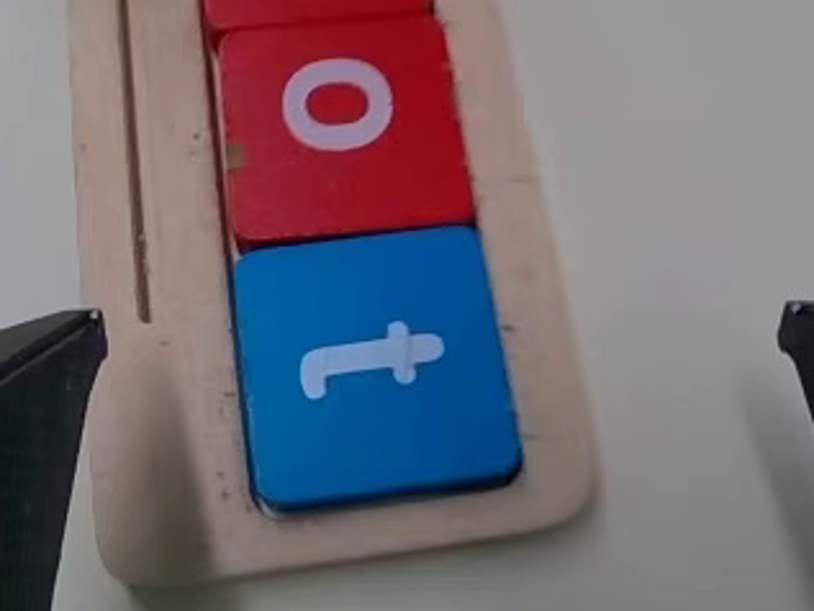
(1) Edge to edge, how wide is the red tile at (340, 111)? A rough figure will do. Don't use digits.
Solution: Three centimetres
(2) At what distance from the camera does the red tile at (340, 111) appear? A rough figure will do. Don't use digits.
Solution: Thirteen centimetres
